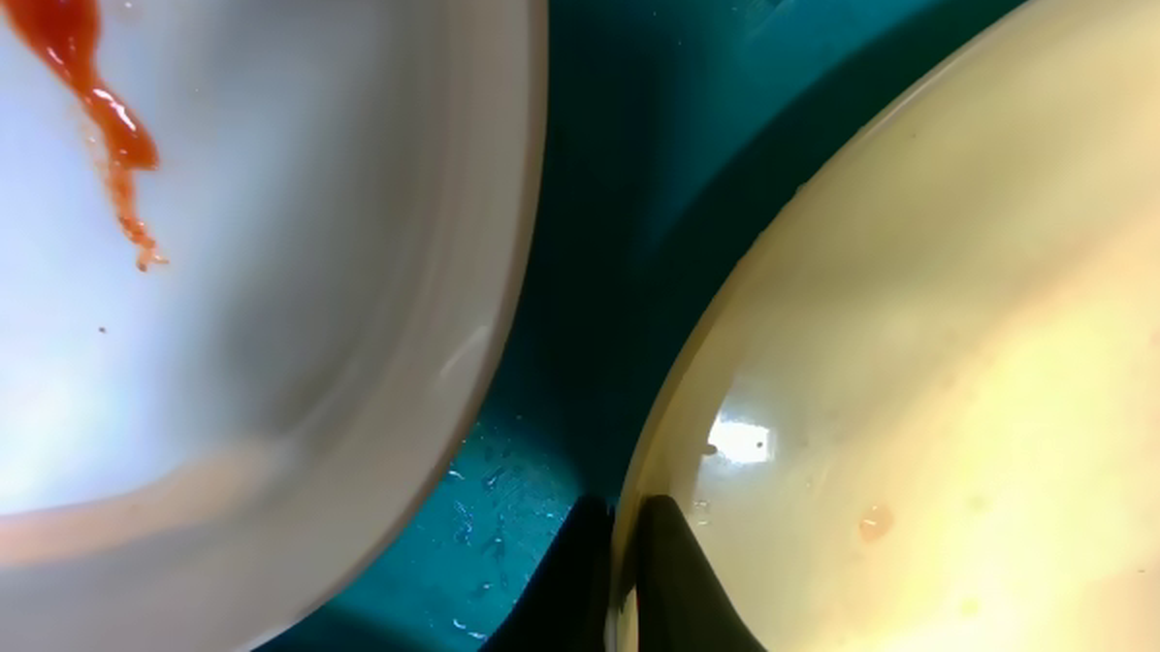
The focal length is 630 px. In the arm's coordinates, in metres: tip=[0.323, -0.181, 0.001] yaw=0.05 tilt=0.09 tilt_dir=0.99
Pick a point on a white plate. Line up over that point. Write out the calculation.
White plate: pixel (229, 431)
Going straight down, the gripper lands at: (616, 494)
Offset right in the image ≈ -0.054 m
Offset up in the image ≈ 0.018 m
Image right, in the arm's axes = (cos(yaw), sin(yaw)) = (cos(0.05), sin(0.05)) = (0.999, 0.050)
Image up, in the arm's axes = (-sin(yaw), cos(yaw)) = (-0.050, 0.999)
Move = offset right · image right + offset up · image up = -0.054 · (0.999, 0.050) + 0.018 · (-0.050, 0.999) = (-0.055, 0.015) m
Target = tip + move = (0.323, -0.181) + (-0.055, 0.015) = (0.268, -0.166) m
Distance to move = √((-0.055)² + 0.015²) = 0.057 m
Lined up to begin with (within 0.02 m)? 0.057 ≥ 0.02, so no
